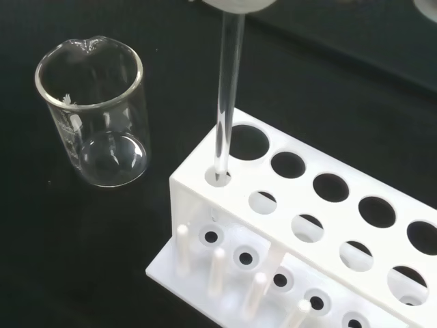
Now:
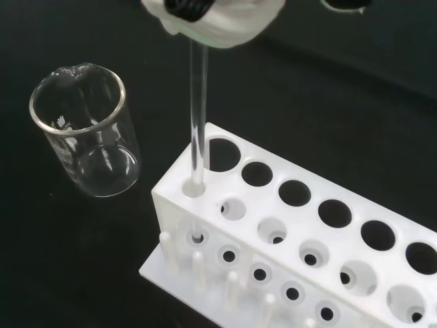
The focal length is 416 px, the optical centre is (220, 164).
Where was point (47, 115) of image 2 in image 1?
[53, 89]
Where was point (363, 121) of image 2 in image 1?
[389, 121]
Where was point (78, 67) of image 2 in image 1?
[91, 41]
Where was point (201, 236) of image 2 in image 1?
[214, 234]
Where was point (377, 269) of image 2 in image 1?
[427, 276]
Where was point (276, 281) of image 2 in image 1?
[299, 289]
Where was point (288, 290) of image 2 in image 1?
[312, 298]
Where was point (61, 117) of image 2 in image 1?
[67, 95]
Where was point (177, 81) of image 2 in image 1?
[191, 70]
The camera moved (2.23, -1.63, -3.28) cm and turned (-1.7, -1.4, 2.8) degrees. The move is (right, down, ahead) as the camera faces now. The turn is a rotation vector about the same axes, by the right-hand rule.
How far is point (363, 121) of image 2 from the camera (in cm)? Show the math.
In image 1: (389, 121)
Lens distortion: small
Corrected for the turn = (389, 121) rotated by (1.7, 1.4, -2.8) degrees = (399, 99)
Shift in x = 399 - 363 = 36 px
Pixels from centre = 399 - 220 = 179 px
Depth = (focal length * move right - pixels from centre * move ahead) / shift = (416 * 2.23 - 179 * (-3.28)) / 36 = (927.68 - (-587.12)) / 36 = 1514.8 / 36 = 42.1 cm
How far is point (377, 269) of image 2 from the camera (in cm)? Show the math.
In image 1: (427, 276)
Lens distortion: small
Corrected for the turn = (427, 276) rotated by (1.7, 1.4, -2.8) degrees = (443, 254)
Shift in x = 443 - 377 = 66 px
Pixels from centre = 443 - 220 = 223 px
Depth = (focal length * move right - pixels from centre * move ahead) / shift = (416 * 2.23 - 223 * (-3.28)) / 66 = (927.68 - (-731.44)) / 66 = 1659.12 / 66 = 25.1 cm
